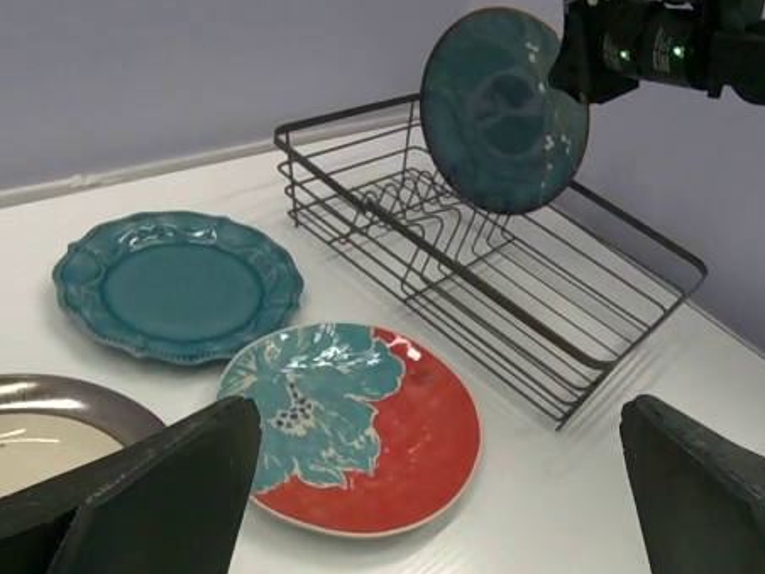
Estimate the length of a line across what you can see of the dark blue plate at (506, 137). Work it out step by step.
True span ≈ 21.1 cm
Opposite edges: (462, 18), (540, 208)
Apparent span = √((540 − 462)² + (208 − 18)²) = 205 px
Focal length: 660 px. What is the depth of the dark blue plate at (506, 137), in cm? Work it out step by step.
Depth = focal length × true span / apparent span = 660 × 21.1 / 205 = 67.9 cm
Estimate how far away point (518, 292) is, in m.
0.750
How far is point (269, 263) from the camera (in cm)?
64.0
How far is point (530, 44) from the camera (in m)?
0.654
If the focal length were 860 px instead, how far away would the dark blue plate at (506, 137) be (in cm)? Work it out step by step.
Depth = focal length × true span / apparent span = 860 × 21.1 / 205 = 88.5 cm
